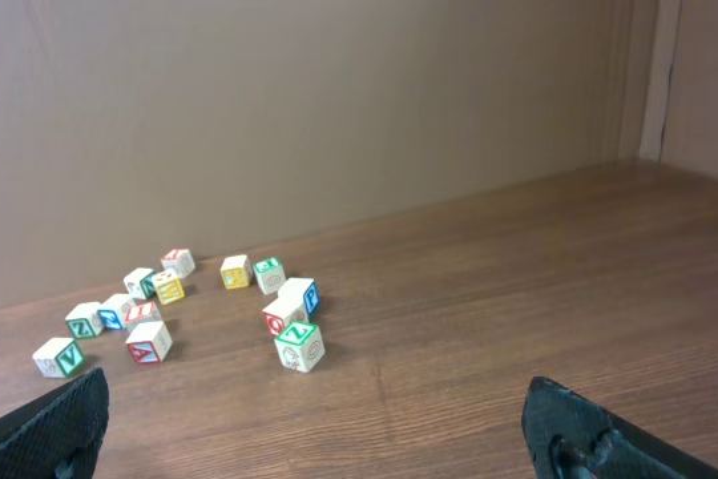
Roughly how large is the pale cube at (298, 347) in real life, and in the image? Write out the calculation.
Actual size ~ 4.7 cm
Edges: (282, 364), (318, 328)
Size in pixels = sqrt((318 - 282)**2 + (364 - 328)**2) = 51 px
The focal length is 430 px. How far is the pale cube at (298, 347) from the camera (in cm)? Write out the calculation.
Depth = focal length * actual size / size in pixels = 430 * 4.7 / 51 = 39.6 cm
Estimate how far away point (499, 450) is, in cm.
27.7
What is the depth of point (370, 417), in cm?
32.2
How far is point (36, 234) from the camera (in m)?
0.61
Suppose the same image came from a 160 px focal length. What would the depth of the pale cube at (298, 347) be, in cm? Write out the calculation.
Depth = focal length * actual size / size in pixels = 160 * 4.7 / 51 = 14.7 cm
